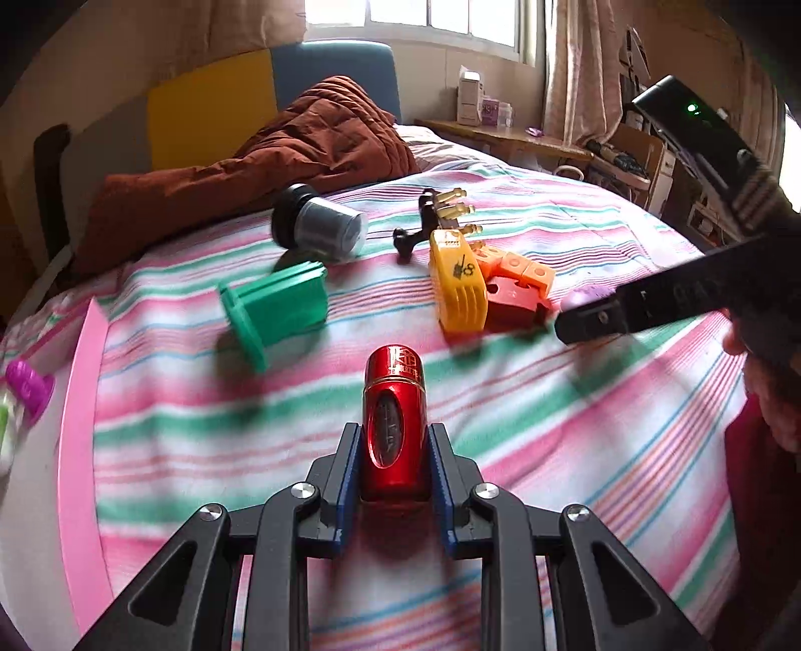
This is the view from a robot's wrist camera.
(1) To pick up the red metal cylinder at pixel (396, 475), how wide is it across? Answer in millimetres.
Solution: The estimated width of the red metal cylinder at pixel (396, 475) is 23 mm.
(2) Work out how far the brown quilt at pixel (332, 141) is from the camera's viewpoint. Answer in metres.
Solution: Relative to the camera, the brown quilt at pixel (332, 141) sits at a depth of 0.36 m.
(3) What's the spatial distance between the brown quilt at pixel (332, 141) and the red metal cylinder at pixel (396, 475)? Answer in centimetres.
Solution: The estimated distance from the red metal cylinder at pixel (396, 475) to the brown quilt at pixel (332, 141) is 44 cm.
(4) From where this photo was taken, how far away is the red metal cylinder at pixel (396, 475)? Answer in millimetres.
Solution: Measured from the camera, the red metal cylinder at pixel (396, 475) is 93 mm away.
